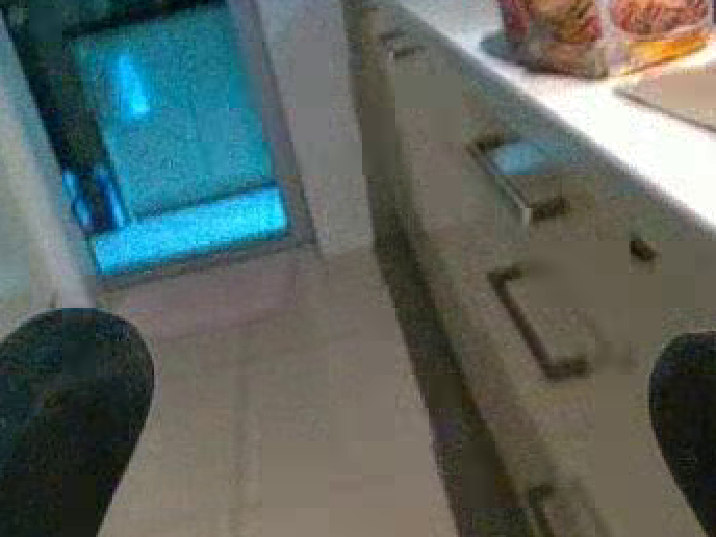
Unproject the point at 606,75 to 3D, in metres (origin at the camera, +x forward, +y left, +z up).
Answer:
(0.532, -0.155, 0.120)

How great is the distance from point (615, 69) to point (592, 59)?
1.6 centimetres

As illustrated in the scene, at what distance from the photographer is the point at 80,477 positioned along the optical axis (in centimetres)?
8.3

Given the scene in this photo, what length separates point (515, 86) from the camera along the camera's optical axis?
554 mm

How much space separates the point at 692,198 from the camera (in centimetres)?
33.8

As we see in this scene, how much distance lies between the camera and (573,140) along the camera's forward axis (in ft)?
1.50

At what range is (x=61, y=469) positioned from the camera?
0.254 feet

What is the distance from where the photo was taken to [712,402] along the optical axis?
93mm

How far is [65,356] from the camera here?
8.5 cm

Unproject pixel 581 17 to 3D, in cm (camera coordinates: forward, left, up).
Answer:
(54.9, -14.3, 16.1)

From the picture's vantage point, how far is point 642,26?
0.55 meters

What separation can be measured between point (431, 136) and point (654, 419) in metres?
0.90

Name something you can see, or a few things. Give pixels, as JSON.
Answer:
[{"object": "lit doorway", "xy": [161, 173]}]
